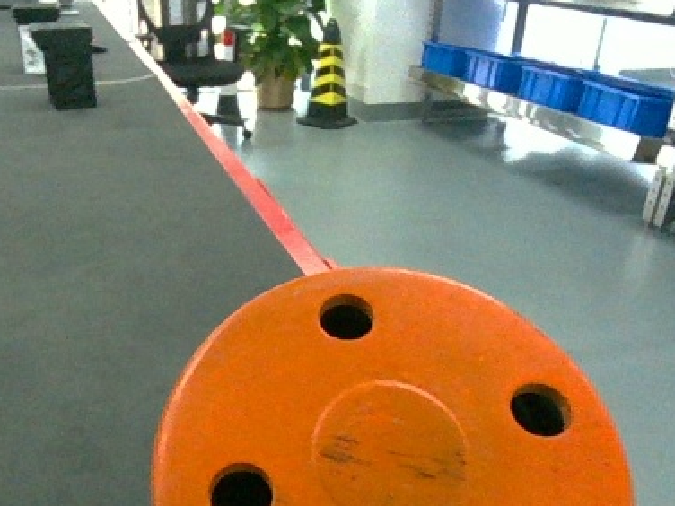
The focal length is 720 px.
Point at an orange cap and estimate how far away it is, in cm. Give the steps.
Position in the image: (395, 487)
Endpoints: (153, 497), (631, 497)
Apparent size = 631 − 153 = 478 px
Real size ≈ 4.4 cm
Depth = focal length × real size / apparent size = 720 × 4.4 / 478 = 6.6 cm
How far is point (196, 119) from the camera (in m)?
1.223
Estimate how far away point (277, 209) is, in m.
0.855
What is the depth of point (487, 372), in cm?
6.8
